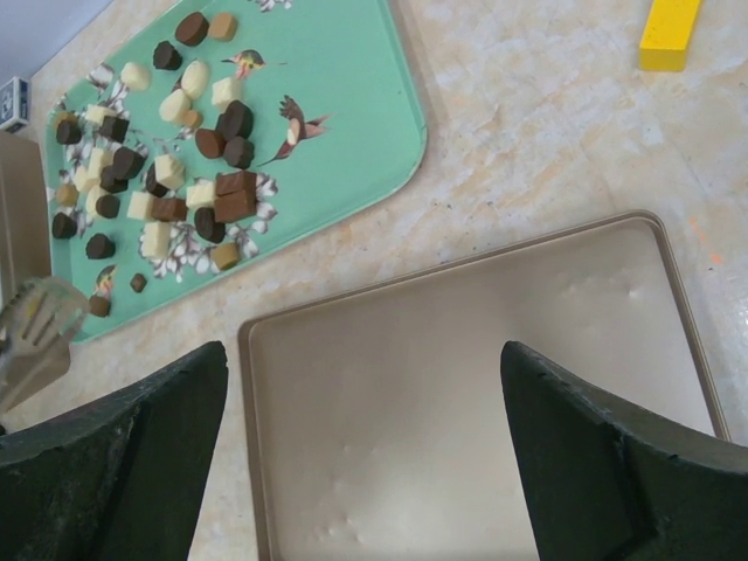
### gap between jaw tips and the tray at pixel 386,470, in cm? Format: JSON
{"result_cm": 23.5}

